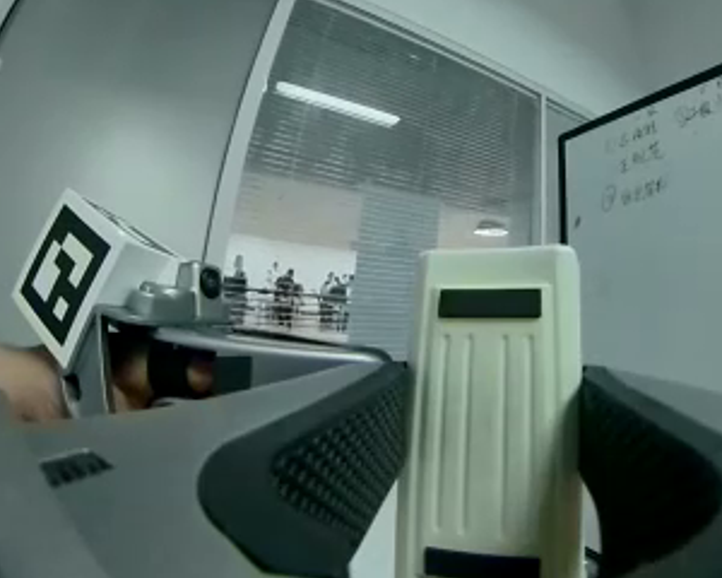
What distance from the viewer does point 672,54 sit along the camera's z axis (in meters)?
1.515

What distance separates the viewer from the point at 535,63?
1492 mm

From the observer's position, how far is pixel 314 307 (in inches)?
49.54

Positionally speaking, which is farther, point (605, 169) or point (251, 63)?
point (251, 63)

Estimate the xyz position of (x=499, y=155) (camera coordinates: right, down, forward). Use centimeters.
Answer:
(59.3, -58.7, 145.9)

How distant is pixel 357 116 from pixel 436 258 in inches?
50.96

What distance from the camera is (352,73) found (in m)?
1.234

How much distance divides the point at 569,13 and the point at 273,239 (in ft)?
7.047

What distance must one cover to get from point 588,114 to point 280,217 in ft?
5.678

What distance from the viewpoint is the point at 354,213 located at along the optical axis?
4.211 ft

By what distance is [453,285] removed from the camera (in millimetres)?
109

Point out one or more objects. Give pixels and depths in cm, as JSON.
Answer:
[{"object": "cream ribbed eraser", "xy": [496, 432], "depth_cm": 9.8}]

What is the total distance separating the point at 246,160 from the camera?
45.56 inches

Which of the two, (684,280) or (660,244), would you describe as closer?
(684,280)

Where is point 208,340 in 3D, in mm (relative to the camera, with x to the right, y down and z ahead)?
(-69, 24, 176)

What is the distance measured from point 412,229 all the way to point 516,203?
536 millimetres

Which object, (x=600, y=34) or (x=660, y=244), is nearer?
(x=660, y=244)

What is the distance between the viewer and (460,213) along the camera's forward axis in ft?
4.642
